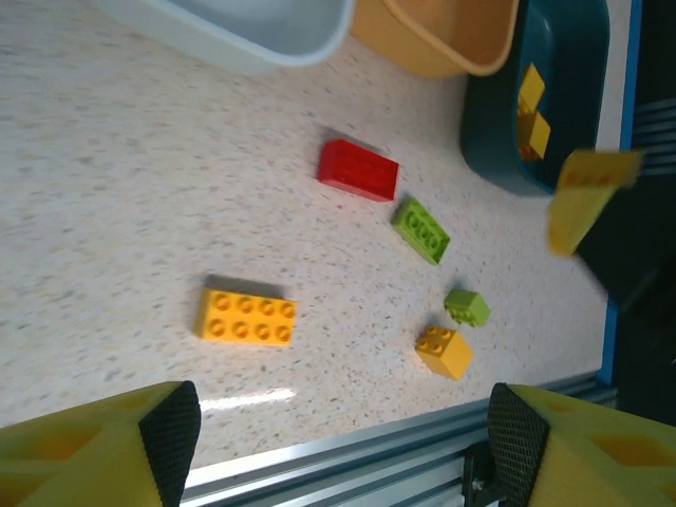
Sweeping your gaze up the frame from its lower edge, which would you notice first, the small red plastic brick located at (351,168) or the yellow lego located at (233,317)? The yellow lego
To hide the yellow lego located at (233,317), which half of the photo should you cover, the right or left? Left
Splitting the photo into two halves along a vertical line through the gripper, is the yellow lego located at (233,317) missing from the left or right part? Right
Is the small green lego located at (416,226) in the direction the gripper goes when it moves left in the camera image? No
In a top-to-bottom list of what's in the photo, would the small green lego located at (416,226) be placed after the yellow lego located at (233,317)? No
